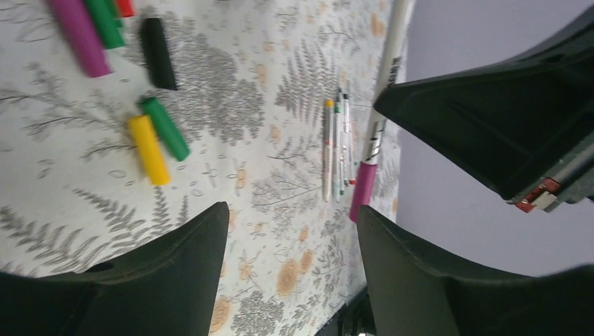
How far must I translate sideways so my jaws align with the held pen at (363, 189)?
0.041 m right
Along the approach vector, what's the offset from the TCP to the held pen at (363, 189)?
0.028 m
